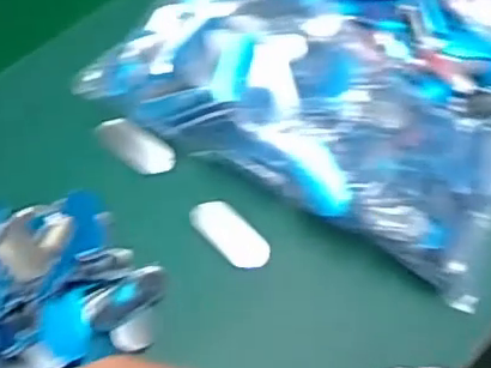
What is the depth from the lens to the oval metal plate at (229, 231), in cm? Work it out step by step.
Edges: (198, 204), (263, 266)
Actual size parallel to the image plane ≈ 6.4 cm
Size in the image = √((263 − 198)² + (266 − 204)²) = 90 px
Focal length ≈ 720 px
Depth = focal length × actual size ÷ size in the image = 720 × 6.4 ÷ 90 = 51.2 cm
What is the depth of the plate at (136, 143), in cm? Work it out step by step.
Edges: (99, 125), (172, 169)
Actual size parallel to the image plane ≈ 6.4 cm
Size in the image = √((172 − 99)² + (169 − 125)²) = 85 px
Depth = focal length × actual size ÷ size in the image = 720 × 6.4 ÷ 85 = 54.2 cm
